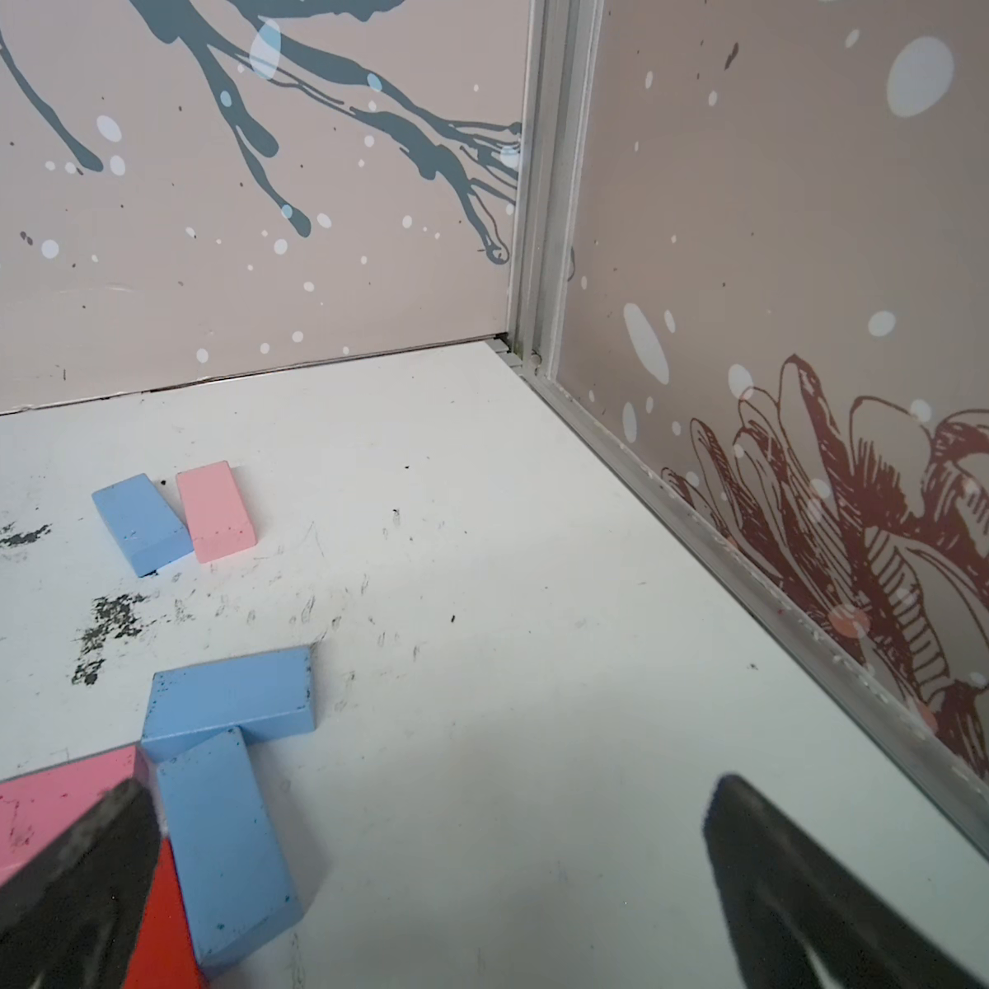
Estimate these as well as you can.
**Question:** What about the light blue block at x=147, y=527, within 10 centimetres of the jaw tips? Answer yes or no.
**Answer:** no

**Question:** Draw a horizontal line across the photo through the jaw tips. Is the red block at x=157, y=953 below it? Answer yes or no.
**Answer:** yes

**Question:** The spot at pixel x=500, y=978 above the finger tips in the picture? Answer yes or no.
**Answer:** no

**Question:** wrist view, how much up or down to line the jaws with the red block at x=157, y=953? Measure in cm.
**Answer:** 8.8 centimetres down

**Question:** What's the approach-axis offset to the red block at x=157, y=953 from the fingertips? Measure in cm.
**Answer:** 2.0 centimetres

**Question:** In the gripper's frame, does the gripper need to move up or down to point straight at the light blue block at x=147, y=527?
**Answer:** down

